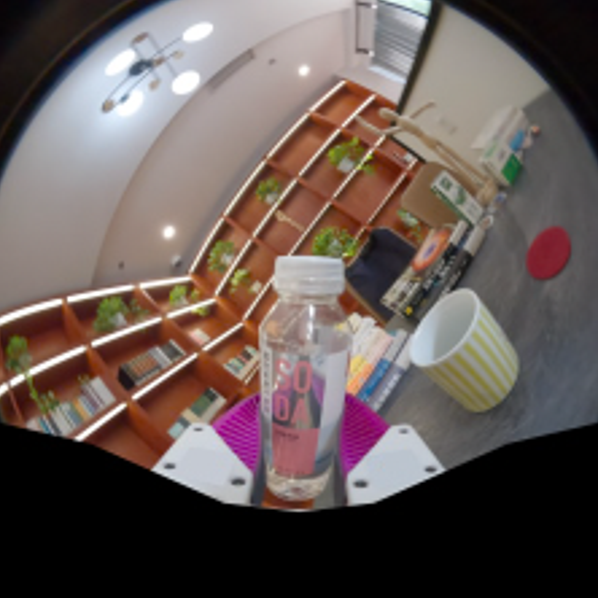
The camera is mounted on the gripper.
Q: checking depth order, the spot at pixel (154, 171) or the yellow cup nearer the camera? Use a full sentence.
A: Out of the spot at pixel (154, 171) and the yellow cup, closest to the camera is the yellow cup.
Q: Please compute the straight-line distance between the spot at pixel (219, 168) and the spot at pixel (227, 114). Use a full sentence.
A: Measured in 3D, the distance from the spot at pixel (219, 168) to the spot at pixel (227, 114) is 0.63 m.
